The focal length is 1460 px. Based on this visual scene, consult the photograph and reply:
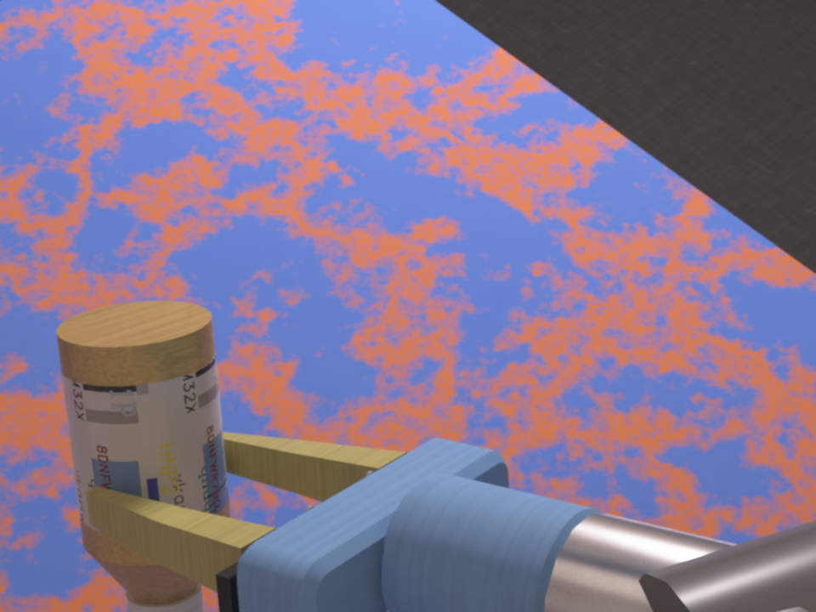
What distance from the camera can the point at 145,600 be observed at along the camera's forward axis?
1.877 ft

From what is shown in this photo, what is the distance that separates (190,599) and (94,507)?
0.208 ft

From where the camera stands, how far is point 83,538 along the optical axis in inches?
22.26

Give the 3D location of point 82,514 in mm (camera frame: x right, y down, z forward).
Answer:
(-124, 80, 559)

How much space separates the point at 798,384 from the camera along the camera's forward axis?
2.699 ft

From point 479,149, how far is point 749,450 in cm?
26.6

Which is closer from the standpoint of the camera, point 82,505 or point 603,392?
point 82,505

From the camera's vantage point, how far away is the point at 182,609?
0.575 meters

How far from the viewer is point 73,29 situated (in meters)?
0.993

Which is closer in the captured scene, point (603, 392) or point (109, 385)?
point (109, 385)

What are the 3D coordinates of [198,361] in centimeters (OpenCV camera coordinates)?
(-7.8, 2.1, 54.3)

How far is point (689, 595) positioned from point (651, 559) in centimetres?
3.3

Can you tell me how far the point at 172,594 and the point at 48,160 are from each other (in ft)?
1.388

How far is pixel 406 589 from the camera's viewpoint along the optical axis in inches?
18.47

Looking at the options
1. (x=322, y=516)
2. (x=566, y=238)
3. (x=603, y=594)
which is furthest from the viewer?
(x=566, y=238)

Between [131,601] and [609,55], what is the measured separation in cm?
158.1

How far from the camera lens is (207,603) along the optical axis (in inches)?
28.69

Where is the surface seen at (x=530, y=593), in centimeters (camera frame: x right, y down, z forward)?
(3.7, 8.7, 44.2)

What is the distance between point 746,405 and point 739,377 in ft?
0.063

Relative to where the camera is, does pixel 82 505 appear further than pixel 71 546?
No

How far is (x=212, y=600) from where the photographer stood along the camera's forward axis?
2.395 ft

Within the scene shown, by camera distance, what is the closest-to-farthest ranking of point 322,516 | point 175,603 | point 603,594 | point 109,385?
1. point 603,594
2. point 322,516
3. point 109,385
4. point 175,603

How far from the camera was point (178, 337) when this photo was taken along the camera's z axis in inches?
21.01
